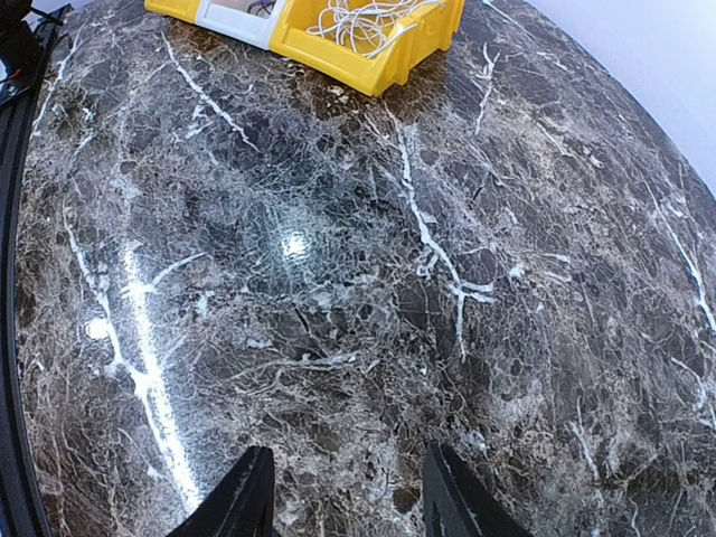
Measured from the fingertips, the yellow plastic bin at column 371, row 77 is 27.9 centimetres away.
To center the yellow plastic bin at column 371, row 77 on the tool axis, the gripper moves 1.8 centimetres right and 10.4 centimetres up.
